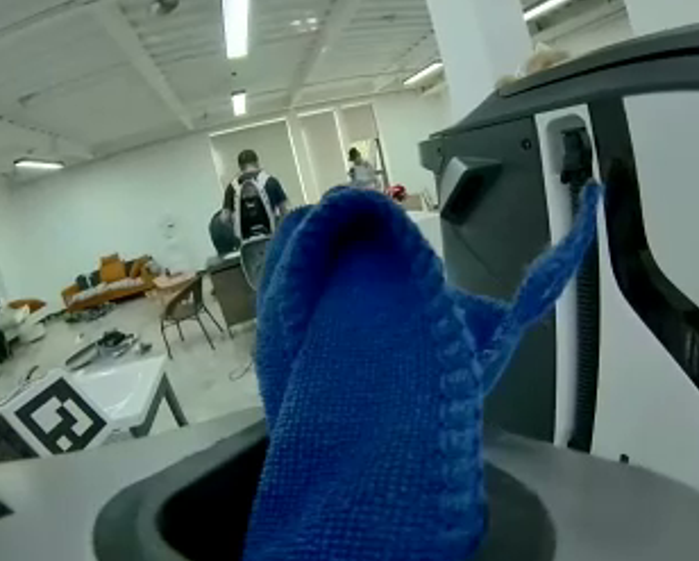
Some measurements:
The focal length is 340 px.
Input: From this vantage point, how far off is pixel (x=332, y=69)?
a. 13 feet b. 26 feet
Output: a. 13 feet
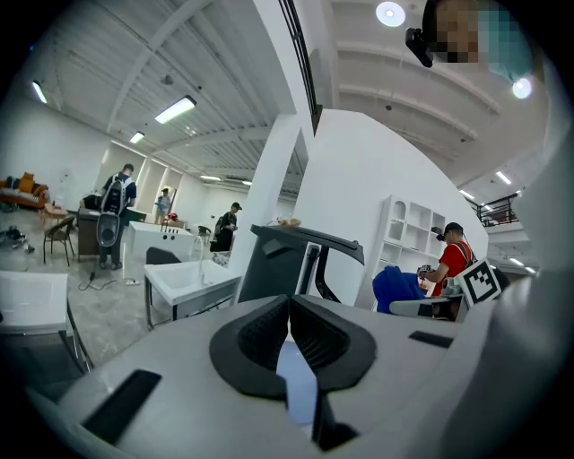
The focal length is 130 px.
Input: From this vantage point, how far off is pixel (x=255, y=284)? Give it in feet. Round it.
Output: 2 feet
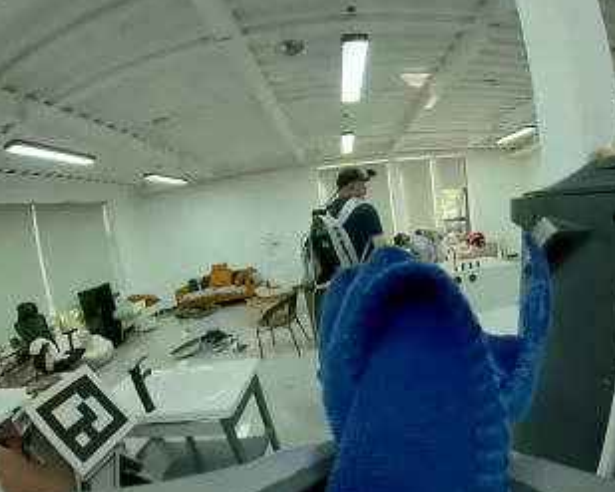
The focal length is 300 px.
Input: From this vantage point, how far off is pixel (x=287, y=164)?
a. 17 feet b. 27 feet
Output: a. 17 feet
